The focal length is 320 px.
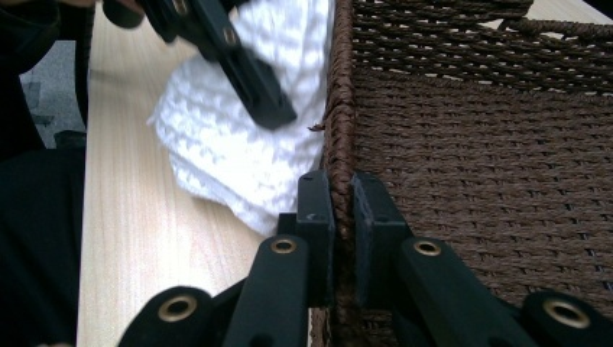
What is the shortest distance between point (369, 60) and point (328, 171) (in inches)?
8.13

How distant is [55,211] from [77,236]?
31mm

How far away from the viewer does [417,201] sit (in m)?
0.221

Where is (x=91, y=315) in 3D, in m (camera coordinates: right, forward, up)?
(-0.122, 0.177, -0.081)

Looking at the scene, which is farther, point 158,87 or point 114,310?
point 158,87

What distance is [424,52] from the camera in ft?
0.917

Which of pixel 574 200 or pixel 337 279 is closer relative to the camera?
pixel 337 279

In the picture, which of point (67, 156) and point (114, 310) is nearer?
point (114, 310)

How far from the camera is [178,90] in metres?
0.177

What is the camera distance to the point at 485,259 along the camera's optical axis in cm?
20.1

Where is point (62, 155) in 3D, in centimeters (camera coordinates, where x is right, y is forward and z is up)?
(-25.0, 32.0, 1.8)

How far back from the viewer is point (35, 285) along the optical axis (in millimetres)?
255

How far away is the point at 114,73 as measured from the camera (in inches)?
11.40

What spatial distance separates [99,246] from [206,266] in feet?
0.233

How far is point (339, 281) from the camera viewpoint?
8.7 cm

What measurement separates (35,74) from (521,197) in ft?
5.206

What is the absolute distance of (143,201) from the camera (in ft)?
0.718

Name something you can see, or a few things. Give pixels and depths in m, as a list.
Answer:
- cloth [232,152]: 0.168 m
